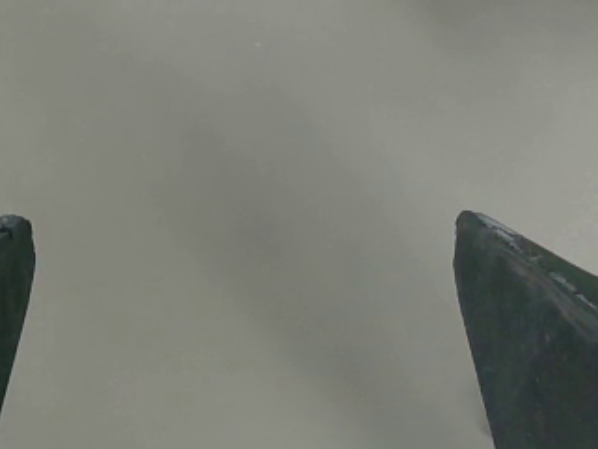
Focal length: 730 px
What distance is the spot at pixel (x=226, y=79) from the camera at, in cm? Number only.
34.7
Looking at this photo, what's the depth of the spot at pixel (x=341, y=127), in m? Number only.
0.333
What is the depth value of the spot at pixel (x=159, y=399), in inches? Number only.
15.3
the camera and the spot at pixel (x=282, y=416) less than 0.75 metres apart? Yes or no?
Yes
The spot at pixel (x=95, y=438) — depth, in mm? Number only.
405
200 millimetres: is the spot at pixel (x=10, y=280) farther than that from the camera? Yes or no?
No
